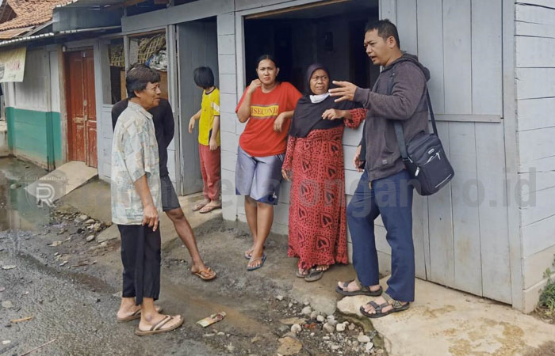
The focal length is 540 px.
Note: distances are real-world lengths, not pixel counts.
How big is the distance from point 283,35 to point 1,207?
5418mm

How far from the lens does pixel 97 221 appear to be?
7609 mm

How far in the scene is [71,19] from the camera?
813cm

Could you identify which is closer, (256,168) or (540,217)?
(540,217)

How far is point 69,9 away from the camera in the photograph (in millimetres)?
8062

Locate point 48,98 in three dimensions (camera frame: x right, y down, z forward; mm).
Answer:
(-4917, -1713, 11570)

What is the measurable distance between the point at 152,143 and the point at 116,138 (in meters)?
0.25

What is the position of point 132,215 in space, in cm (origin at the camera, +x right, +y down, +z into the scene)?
(-103, 27, 382)

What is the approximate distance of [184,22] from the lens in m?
6.90

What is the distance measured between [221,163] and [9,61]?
8.01m

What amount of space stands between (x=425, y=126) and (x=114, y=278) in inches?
136

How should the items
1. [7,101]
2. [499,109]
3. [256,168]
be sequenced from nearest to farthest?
[499,109] < [256,168] < [7,101]

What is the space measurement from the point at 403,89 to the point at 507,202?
1.05 metres

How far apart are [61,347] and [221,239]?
2.45m

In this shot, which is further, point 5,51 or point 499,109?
point 5,51

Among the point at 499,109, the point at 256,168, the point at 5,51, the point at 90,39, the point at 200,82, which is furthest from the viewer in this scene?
the point at 5,51

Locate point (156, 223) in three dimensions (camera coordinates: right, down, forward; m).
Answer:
(-0.87, 0.33, 3.88)

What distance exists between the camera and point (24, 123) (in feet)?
43.5

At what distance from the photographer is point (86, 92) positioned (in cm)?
1024

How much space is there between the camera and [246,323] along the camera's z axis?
13.6 feet

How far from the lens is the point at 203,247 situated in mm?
5934

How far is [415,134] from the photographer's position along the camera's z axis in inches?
140

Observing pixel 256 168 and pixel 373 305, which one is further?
pixel 256 168
